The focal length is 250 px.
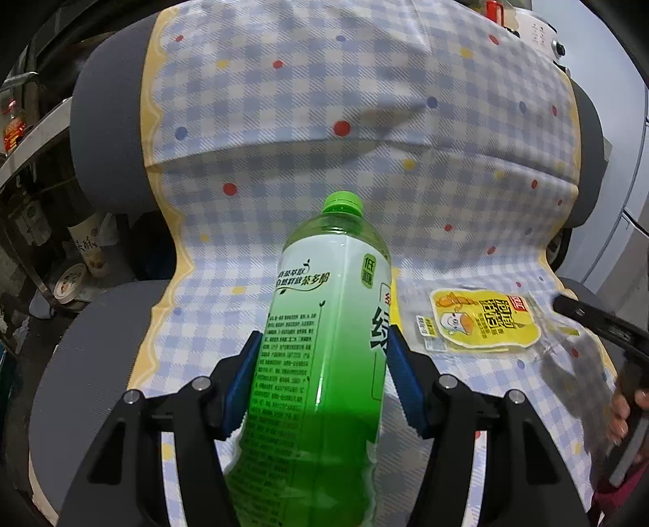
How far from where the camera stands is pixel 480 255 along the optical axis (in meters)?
0.290

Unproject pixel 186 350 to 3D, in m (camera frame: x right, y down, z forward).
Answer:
(-0.127, 0.071, 0.199)

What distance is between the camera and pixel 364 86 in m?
0.175

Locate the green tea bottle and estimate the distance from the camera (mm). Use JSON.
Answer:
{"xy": [320, 345], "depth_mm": 84}

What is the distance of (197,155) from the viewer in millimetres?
208

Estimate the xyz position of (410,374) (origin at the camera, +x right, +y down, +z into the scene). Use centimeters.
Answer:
(3.0, 3.5, 7.8)

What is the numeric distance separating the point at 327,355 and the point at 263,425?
34 mm

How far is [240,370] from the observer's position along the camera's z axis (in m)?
0.081

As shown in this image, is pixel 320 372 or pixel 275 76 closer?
pixel 320 372

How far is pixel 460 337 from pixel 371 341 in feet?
0.523

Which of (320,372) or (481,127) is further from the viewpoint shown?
(481,127)

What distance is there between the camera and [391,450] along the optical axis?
13.5 cm

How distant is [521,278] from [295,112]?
0.365 metres

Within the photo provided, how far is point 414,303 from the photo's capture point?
0.250 metres

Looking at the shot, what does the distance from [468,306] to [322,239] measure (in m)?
0.194

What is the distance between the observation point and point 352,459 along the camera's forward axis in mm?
65

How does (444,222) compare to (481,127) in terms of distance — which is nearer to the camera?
(481,127)

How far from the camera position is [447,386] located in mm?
68
